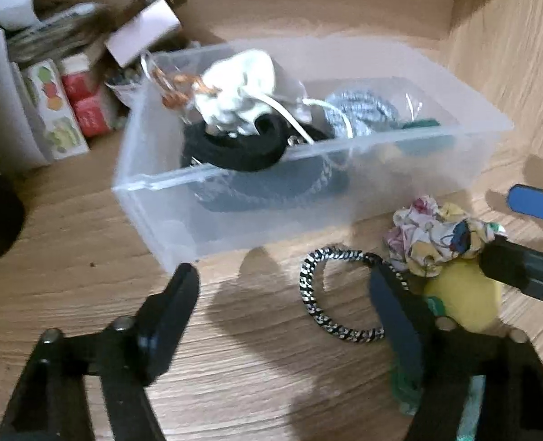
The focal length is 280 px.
### Which of these two is further from the camera: pixel x=308, y=1, pixel x=444, y=184?
pixel x=308, y=1

### Which of these two is further from the camera: pixel x=48, y=224, pixel x=419, y=305?
pixel x=48, y=224

### Which of these two is further from the camera: pixel x=420, y=57, pixel x=52, y=220?
pixel x=420, y=57

### How far is pixel x=327, y=371 from me, looking through this camera? Report lengths in cm. A rough figure will do. Digits only.
12

### need distance pixel x=327, y=371 to pixel x=48, y=224
Report lengths in cm. A rough figure will do. Digits only.
23

### If you stretched a string from pixel x=308, y=1 straight to pixel x=420, y=57, how long would it be? Report lengths in cm. A rough figure will do. Digits only.
16

